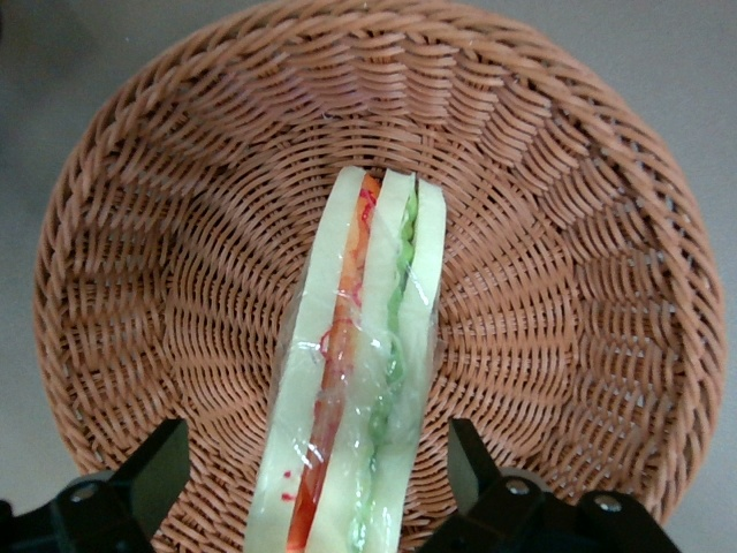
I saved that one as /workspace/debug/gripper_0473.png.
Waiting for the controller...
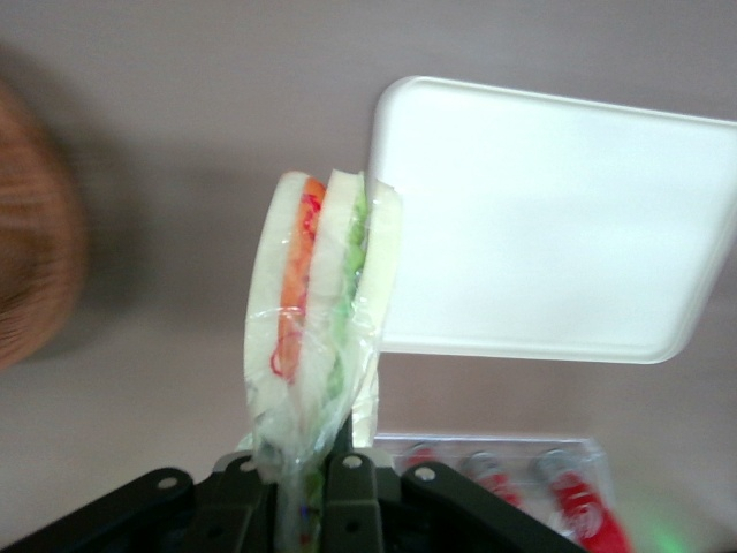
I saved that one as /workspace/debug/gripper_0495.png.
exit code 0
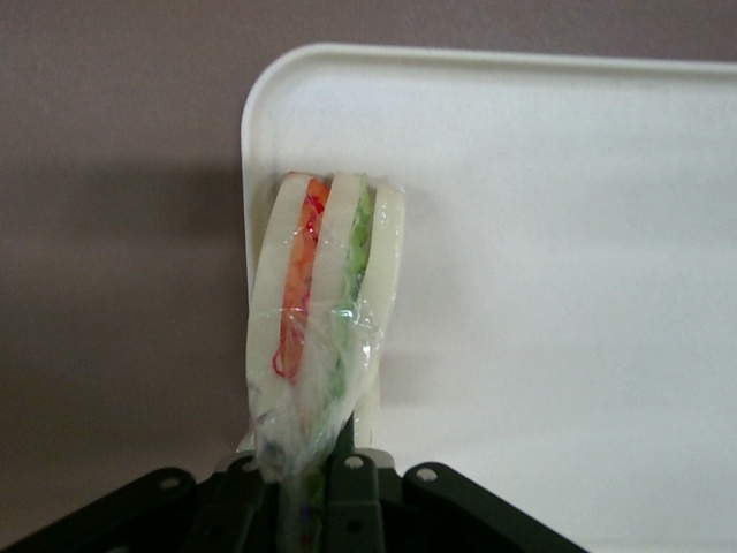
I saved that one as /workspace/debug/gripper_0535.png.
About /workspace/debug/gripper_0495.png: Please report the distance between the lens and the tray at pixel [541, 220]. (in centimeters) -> Roughly 44 cm.
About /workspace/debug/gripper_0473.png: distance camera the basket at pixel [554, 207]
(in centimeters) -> Roughly 20 cm.
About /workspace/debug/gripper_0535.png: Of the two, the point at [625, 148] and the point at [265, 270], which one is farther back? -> The point at [625, 148].
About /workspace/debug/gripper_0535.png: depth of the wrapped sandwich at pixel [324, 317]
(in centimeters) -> Roughly 14 cm.
